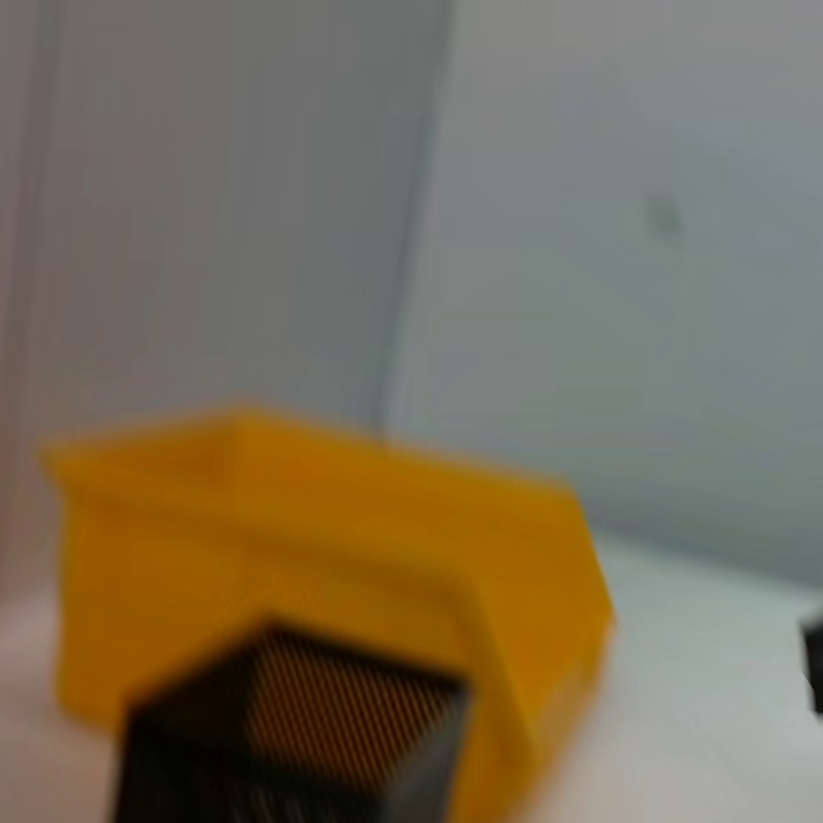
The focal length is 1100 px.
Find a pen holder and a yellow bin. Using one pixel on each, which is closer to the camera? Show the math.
Pen holder: pixel (289, 760), depth ≈ 26.7 cm
Yellow bin: pixel (325, 562), depth ≈ 40.5 cm
Compare the depths: 26.7 < 40.5
Closer to the camera: pen holder
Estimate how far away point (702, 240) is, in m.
0.867
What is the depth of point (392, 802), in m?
0.270
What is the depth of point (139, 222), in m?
0.581
